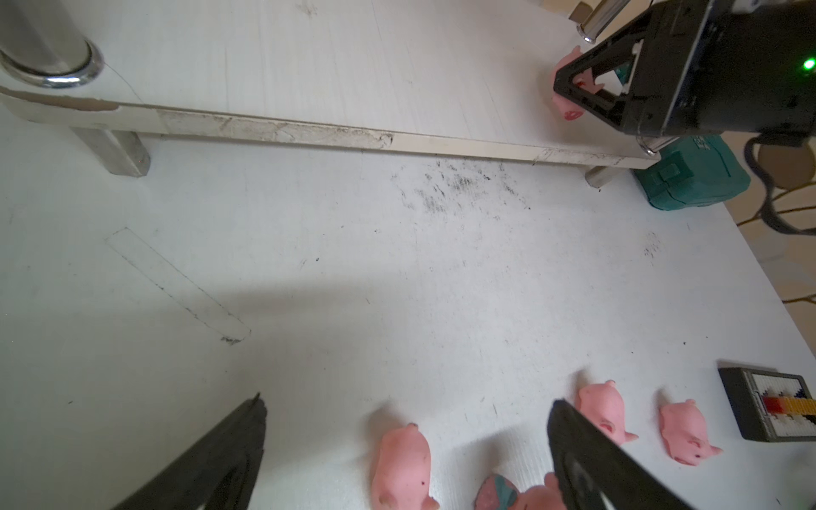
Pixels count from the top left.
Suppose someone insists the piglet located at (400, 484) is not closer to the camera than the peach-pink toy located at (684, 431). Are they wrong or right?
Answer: Wrong
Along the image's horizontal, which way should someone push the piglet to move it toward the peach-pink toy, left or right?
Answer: Right
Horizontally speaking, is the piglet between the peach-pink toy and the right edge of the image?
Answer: No
